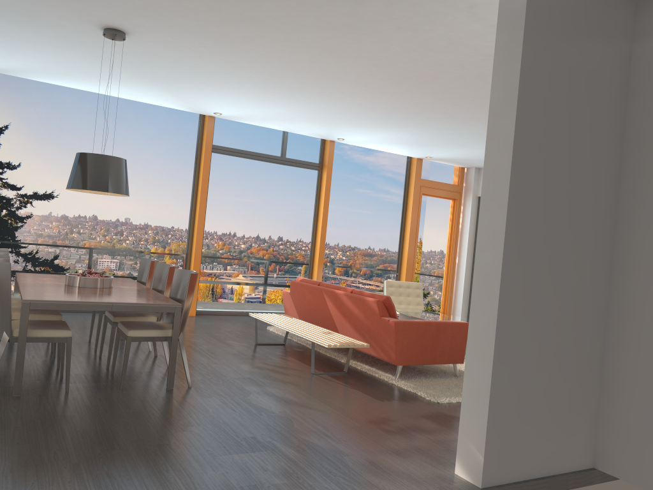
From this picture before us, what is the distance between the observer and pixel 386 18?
177 inches

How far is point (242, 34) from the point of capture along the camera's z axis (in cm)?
513

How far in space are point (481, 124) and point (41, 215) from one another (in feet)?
20.4

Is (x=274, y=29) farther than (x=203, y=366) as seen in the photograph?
No

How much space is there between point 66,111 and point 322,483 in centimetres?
687

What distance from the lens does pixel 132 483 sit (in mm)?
2907

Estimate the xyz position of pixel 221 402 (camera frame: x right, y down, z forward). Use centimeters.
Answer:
(-83, 128, 445)

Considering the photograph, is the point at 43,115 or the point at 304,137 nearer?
the point at 43,115

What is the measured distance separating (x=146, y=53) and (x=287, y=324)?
3331mm

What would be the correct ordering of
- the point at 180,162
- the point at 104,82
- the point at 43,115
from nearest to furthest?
the point at 104,82, the point at 43,115, the point at 180,162

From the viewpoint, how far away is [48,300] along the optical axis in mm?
4193

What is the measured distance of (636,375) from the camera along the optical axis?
3601 millimetres

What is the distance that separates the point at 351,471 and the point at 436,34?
346cm

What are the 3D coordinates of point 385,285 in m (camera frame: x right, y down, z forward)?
(0.96, 0.74, 9.25)

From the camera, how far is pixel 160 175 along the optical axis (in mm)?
8703

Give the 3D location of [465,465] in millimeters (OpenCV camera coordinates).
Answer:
(835, 1351, 3391)

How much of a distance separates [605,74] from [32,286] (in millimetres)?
4766

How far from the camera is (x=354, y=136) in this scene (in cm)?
936

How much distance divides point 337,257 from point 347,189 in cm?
127

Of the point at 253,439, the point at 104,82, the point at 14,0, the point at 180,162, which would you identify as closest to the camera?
the point at 253,439

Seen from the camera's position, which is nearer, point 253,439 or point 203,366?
point 253,439

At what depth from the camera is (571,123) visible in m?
3.54

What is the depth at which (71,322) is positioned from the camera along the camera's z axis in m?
7.31
